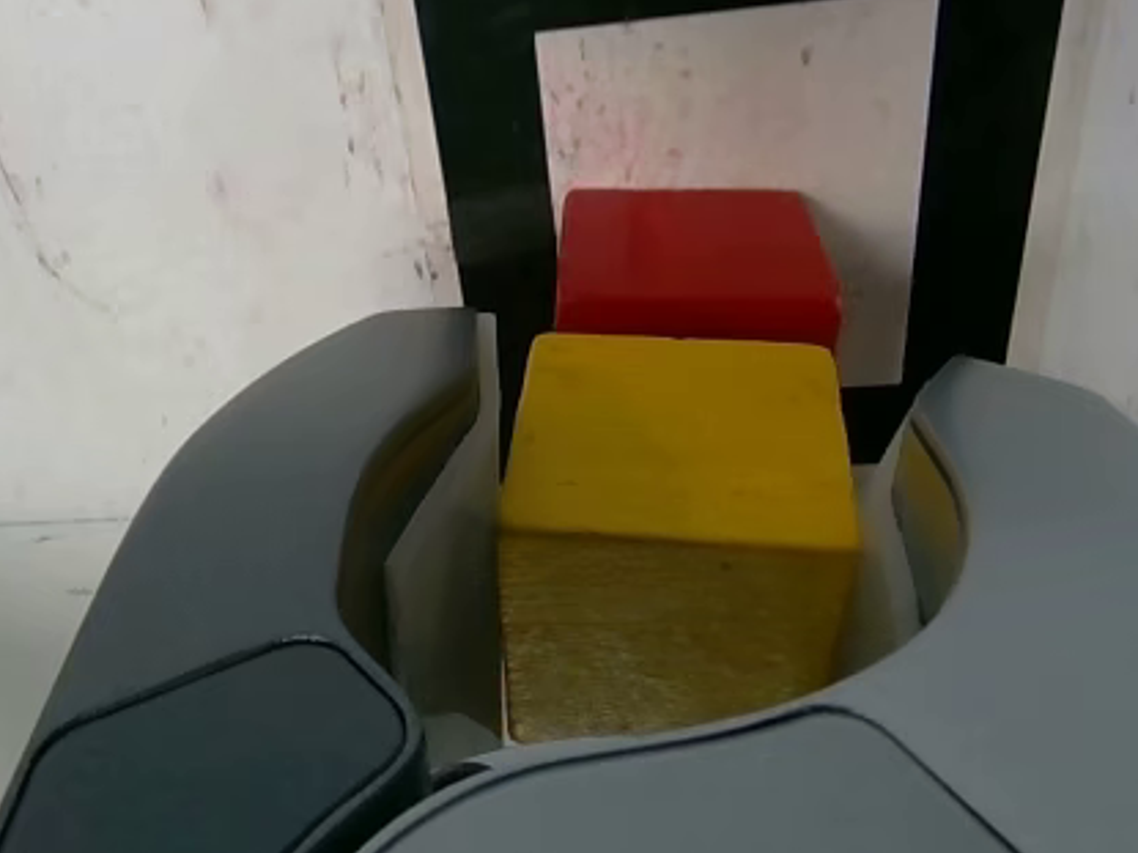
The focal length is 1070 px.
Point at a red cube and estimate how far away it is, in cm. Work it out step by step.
Pixel: (697, 264)
Endpoints: (559, 252), (838, 275)
Span in pixels = √((838 - 559)² + (275 - 252)²) = 280 px
Real span ≈ 4.0 cm
Depth = focal length · real span / span in pixels = 1070 · 4.0 / 280 = 15.3 cm
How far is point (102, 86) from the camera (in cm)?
18.0
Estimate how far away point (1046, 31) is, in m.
0.16
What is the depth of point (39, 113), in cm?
18.4
